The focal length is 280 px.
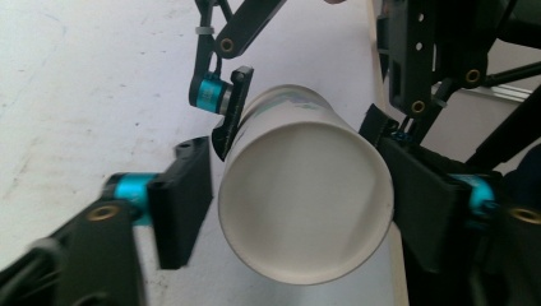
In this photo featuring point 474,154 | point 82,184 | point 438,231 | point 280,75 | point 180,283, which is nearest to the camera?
point 438,231

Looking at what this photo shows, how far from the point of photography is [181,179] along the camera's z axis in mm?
76

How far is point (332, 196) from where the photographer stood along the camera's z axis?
83 mm

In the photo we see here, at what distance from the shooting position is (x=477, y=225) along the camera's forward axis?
6.5cm

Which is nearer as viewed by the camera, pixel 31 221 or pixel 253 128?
pixel 253 128

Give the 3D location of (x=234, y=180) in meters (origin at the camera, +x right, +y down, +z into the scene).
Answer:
(-0.011, 0.008, 0.082)

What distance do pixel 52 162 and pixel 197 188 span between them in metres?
0.176

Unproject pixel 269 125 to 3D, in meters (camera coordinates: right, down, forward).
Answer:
(0.000, -0.008, 0.080)

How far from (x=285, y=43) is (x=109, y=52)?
0.554ft

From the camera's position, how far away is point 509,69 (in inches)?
42.35

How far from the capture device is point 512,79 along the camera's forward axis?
1.057 m

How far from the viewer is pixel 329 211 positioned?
0.277 ft

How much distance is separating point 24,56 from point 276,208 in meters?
0.292

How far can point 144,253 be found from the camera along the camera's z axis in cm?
17.4

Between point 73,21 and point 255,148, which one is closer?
point 255,148

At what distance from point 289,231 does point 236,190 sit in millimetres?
21

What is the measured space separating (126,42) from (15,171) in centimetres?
14.5

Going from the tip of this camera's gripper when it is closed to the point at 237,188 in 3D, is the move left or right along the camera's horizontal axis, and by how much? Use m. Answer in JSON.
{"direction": "left", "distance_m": 0.019}

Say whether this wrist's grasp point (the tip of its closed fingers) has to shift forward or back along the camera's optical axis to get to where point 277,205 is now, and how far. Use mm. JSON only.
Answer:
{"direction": "back", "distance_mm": 30}

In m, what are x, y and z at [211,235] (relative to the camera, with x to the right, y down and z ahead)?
(-0.039, 0.055, 0.183)

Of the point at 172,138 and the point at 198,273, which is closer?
the point at 198,273

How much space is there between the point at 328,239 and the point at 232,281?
107 mm

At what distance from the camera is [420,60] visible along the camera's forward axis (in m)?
0.107

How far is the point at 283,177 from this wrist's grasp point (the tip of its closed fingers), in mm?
33

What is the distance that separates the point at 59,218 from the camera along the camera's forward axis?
0.180 m

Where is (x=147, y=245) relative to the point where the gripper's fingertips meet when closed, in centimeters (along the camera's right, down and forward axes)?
(-8.9, 5.2, 6.4)

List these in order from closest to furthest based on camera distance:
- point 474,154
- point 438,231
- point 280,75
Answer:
1. point 438,231
2. point 280,75
3. point 474,154
